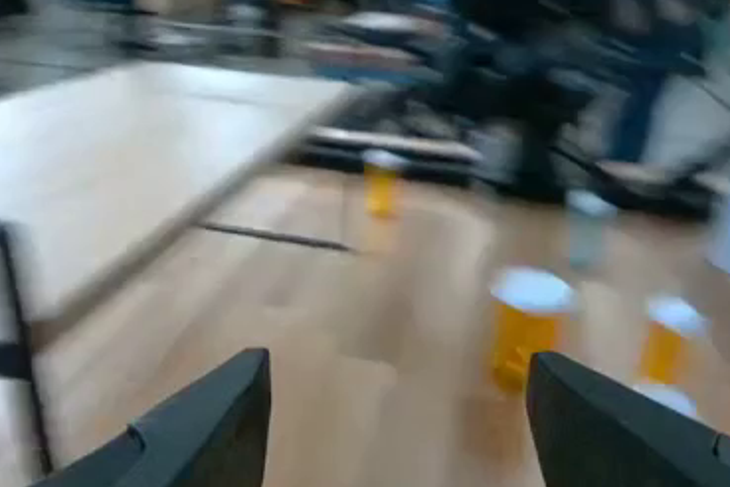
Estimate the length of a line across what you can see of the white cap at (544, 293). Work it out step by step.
Actual size ≈ 4.8 cm
Edge pixels: (495, 280), (573, 302)
Size in pixels = √((573 − 495)² + (302 − 280)²) = 81 px
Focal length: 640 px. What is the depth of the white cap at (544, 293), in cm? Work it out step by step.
Distance = focal length × actual size ÷ size in pixels = 640 × 4.8 ÷ 81 = 37.9 cm
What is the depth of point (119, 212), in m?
0.252
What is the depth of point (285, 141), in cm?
36.7
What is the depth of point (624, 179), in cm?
72.9
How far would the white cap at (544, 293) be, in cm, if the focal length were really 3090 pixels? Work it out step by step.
Distance = focal length × actual size ÷ size in pixels = 3090 × 4.8 ÷ 81 = 183.1 cm
